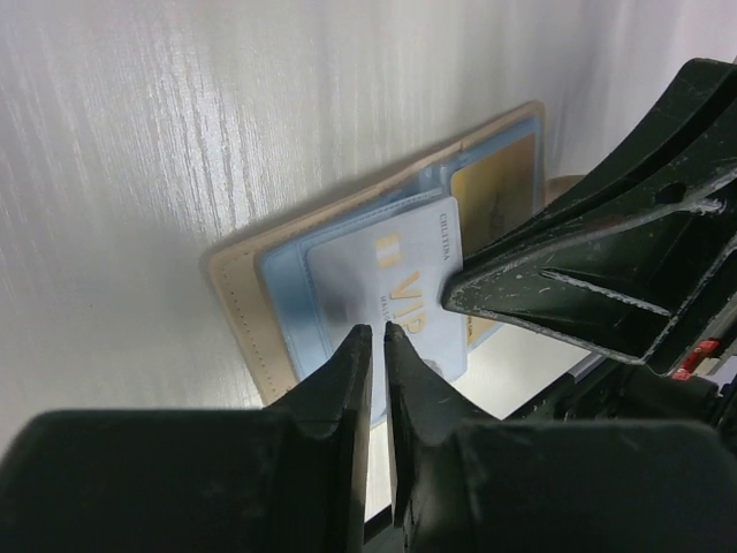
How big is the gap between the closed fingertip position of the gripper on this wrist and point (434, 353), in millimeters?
42

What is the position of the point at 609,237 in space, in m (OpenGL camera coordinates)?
(0.082, 0.014, -0.156)

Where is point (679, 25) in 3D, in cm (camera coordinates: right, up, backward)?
(17.9, 14.7, -26.1)

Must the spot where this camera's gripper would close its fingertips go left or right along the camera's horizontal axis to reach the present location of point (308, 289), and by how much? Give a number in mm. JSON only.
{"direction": "left", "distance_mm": 22}

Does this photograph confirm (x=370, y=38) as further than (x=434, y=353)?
No

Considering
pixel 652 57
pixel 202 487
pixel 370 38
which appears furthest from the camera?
pixel 652 57

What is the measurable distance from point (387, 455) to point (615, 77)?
225mm

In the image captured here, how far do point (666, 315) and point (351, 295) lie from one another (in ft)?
0.373

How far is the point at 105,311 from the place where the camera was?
114 millimetres

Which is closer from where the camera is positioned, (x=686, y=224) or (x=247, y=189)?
(x=247, y=189)

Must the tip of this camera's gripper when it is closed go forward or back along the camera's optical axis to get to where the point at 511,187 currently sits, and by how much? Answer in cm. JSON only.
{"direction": "forward", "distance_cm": 4.7}

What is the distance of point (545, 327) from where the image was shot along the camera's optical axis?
0.170 metres

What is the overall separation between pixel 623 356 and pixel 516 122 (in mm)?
105

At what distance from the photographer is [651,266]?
0.543ft

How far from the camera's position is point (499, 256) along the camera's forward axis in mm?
162

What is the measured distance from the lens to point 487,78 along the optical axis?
0.174m

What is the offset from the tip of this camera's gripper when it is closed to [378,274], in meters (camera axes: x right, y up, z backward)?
(0.000, 0.020, -0.007)

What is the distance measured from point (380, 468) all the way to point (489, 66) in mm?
182

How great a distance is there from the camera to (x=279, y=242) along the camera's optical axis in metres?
0.139

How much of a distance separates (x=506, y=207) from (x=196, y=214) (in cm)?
13.1

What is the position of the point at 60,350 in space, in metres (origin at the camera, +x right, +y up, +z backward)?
(-0.077, -0.018, -0.110)

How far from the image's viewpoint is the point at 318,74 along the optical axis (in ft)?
0.425

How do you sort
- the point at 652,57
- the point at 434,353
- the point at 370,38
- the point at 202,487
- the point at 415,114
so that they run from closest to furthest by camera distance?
the point at 202,487, the point at 370,38, the point at 415,114, the point at 434,353, the point at 652,57

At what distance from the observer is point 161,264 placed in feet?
0.389

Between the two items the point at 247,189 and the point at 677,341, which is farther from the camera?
the point at 677,341

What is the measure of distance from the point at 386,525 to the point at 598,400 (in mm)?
210

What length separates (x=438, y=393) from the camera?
8.8cm
